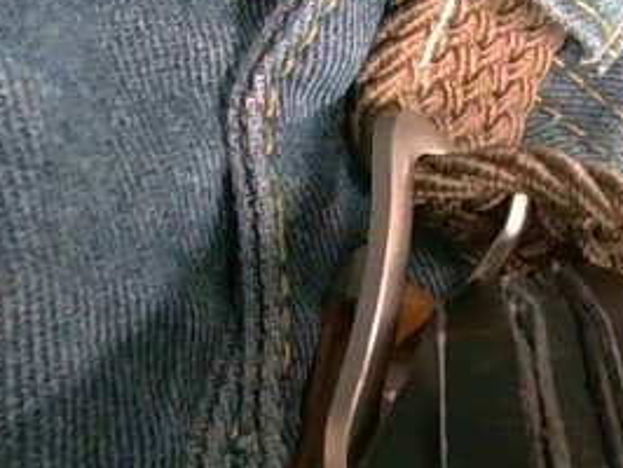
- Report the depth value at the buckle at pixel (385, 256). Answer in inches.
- I'd say 3.5 inches.
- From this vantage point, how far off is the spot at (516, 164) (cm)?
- Roughly 9.3 centimeters from the viewpoint.
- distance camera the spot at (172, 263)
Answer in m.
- About 0.090 meters.
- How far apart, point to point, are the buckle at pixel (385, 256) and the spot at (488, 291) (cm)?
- They're about 1.1 centimeters apart.
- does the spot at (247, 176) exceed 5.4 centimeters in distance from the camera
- yes
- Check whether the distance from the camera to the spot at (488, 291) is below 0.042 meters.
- no
